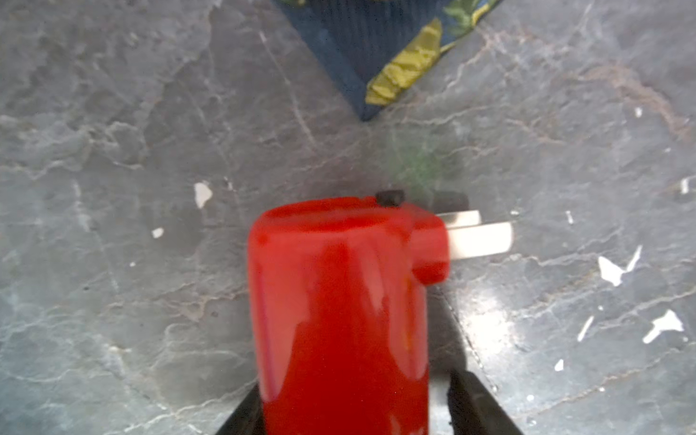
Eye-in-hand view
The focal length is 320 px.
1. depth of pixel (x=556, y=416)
Roughly 8.9 centimetres.
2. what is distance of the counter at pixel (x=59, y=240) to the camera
I'd say 8.5 centimetres.
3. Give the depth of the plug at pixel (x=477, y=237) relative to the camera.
7.7 centimetres from the camera.
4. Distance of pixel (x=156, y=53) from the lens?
Its depth is about 7.2 centimetres.
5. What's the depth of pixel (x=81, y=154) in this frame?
7.9 centimetres or so.
